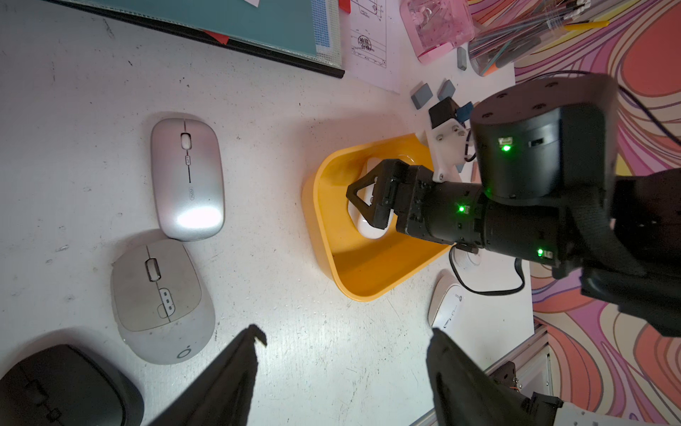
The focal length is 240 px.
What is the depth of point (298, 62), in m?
0.301
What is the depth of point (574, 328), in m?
0.615
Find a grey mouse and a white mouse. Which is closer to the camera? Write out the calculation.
Grey mouse: at (188, 181), depth ≈ 22.2 cm
White mouse: at (164, 312), depth ≈ 19.7 cm
Compare the depths: 19.7 < 22.2
Closer: white mouse
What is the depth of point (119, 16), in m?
0.214
